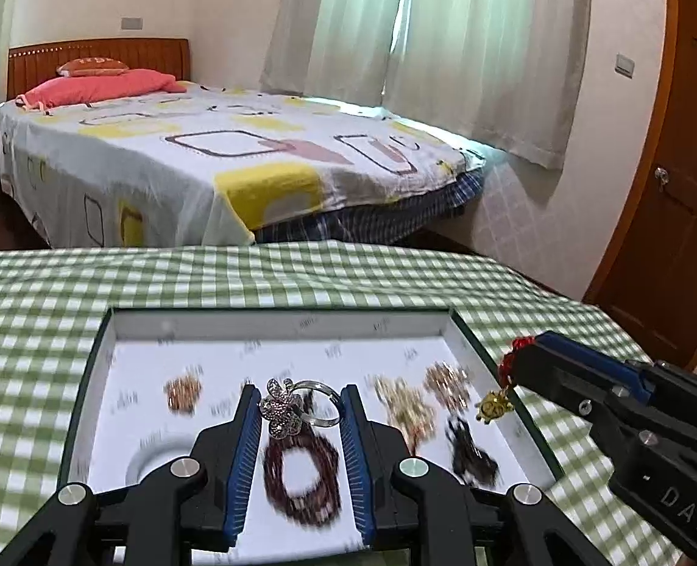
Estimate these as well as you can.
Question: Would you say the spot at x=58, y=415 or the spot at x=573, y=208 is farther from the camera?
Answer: spot at x=573, y=208

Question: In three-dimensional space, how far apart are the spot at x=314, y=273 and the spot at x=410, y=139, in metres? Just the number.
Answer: 1.04

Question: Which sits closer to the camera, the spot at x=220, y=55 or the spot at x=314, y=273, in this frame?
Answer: spot at x=314, y=273

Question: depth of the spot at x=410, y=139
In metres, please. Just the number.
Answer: 1.34

